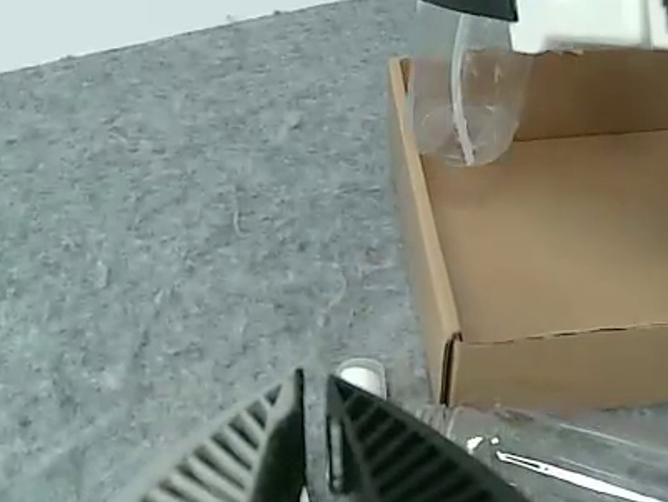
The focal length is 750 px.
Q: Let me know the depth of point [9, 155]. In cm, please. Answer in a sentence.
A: Point [9, 155] sits about 43.0 cm away.
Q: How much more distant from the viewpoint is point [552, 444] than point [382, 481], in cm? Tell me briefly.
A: Something like 16.6 cm.
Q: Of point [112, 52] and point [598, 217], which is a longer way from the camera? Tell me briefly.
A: Point [112, 52].
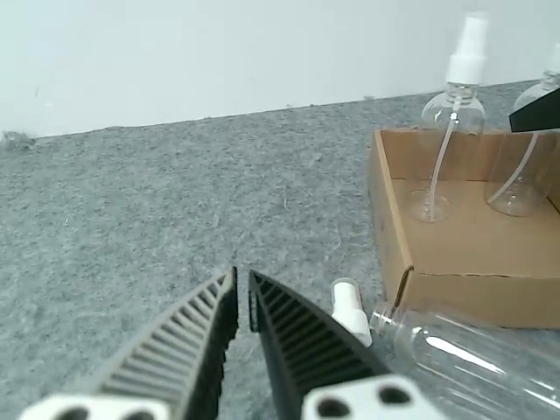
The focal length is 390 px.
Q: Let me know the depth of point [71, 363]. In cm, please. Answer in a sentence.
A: Point [71, 363] sits about 22.5 cm away.
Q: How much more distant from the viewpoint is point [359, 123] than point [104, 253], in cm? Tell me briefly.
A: Something like 11.0 cm.
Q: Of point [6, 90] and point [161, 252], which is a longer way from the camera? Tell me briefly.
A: Point [6, 90].
